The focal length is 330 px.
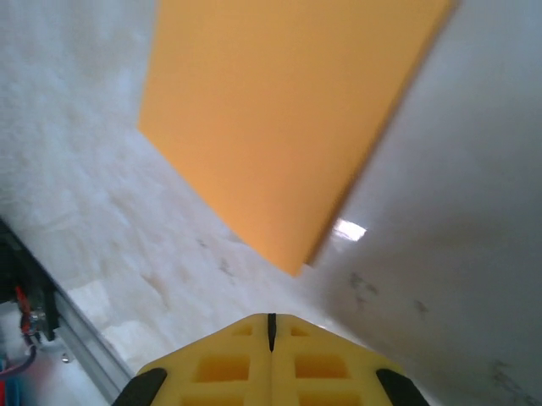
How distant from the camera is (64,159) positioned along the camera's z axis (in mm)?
214

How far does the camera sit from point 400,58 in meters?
0.072

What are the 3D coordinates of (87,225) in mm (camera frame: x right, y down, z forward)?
(-118, 12, 213)

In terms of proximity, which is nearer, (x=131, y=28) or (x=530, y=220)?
(x=530, y=220)

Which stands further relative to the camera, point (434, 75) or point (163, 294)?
point (163, 294)

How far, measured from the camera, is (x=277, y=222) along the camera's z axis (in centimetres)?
10.6

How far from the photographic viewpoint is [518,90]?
61 mm

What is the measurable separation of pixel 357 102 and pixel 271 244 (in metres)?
0.052

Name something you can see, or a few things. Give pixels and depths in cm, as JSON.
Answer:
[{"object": "paper", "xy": [288, 110], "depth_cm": 9.4}]

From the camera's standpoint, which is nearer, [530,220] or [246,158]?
[530,220]

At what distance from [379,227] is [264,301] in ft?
0.177

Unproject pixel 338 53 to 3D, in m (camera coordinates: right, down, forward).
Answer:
(0.016, -0.037, 0.081)

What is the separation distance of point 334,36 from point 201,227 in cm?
8.5

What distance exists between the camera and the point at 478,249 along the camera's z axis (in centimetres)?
7.1

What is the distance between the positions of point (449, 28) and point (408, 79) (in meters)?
0.012

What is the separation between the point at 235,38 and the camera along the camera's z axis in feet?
0.331

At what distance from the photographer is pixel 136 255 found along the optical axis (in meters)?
0.177

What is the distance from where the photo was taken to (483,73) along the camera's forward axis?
0.063 meters
